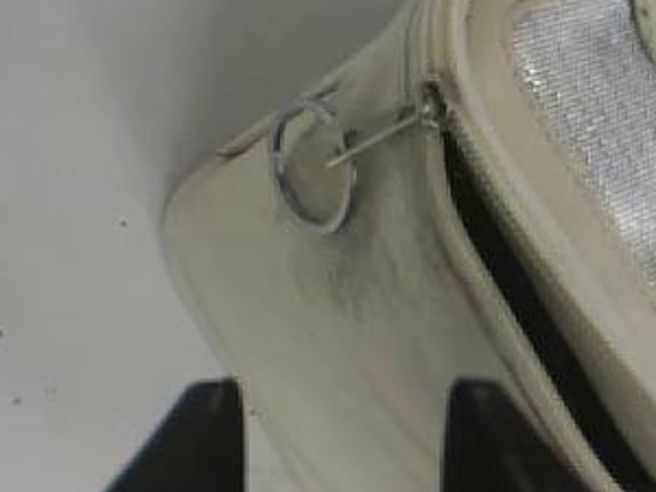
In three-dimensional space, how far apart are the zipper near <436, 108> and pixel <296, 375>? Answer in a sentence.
The zipper near <436, 108> and pixel <296, 375> are 10.6 cm apart.
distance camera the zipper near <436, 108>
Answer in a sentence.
The range from the camera to the zipper near <436, 108> is 20.2 cm.
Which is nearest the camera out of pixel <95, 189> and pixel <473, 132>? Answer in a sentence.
From the camera's viewpoint, the closer of pixel <95, 189> and pixel <473, 132> is pixel <473, 132>.
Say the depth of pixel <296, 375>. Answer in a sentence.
The camera sees pixel <296, 375> at a depth of 28.6 cm.
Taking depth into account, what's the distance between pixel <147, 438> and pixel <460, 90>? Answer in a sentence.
As the crow flies, pixel <147, 438> to pixel <460, 90> is 15.0 cm.
